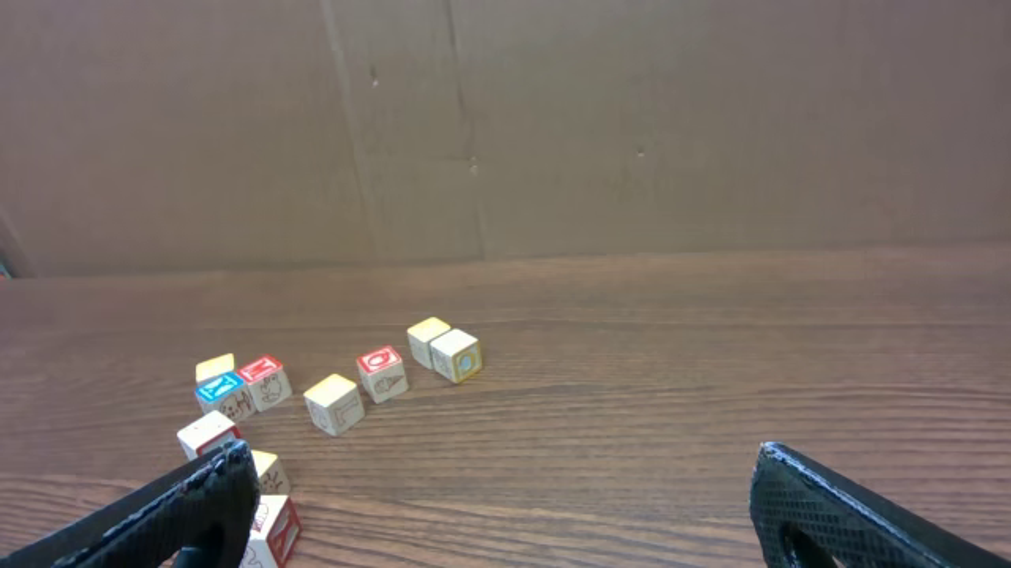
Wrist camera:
The true width of the sketch block at pixel (332, 396) is four centimetres.
In this image, the depth of the sketch block at pixel (332, 396) is roughly thirty-eight centimetres.
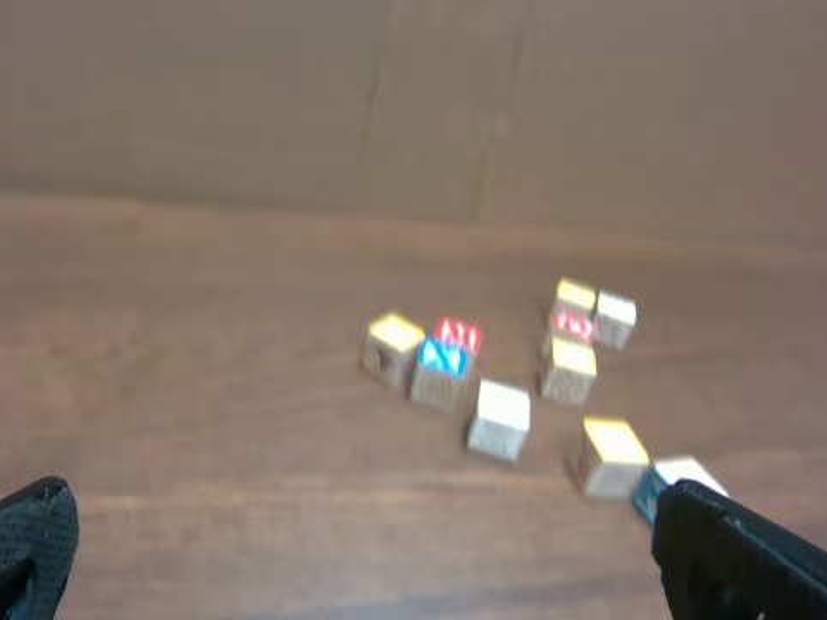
In this image, the depth of the sketch block at pixel (500, 424) is roughly thirty-three centimetres.
